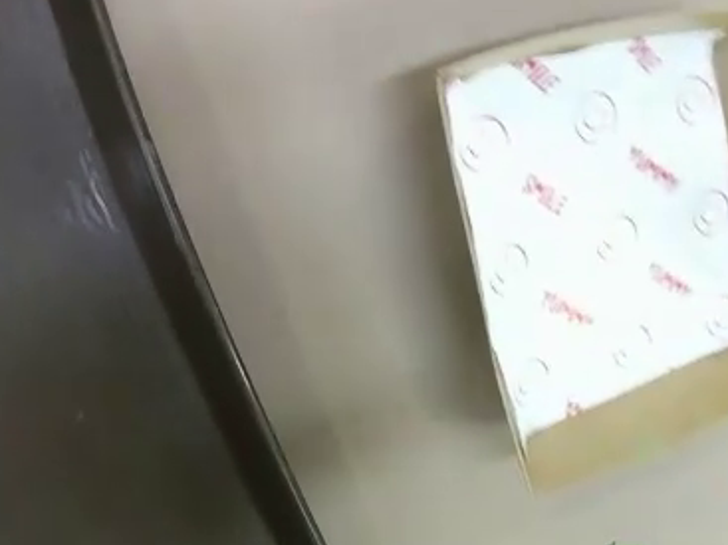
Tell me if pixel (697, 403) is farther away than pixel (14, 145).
Yes.
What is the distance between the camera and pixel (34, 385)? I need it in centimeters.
21.7
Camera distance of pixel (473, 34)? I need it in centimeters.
22.6
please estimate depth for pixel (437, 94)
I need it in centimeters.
22.8
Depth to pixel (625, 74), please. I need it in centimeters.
23.6
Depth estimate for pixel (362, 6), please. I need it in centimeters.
21.7
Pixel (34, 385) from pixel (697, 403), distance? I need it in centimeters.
24.2
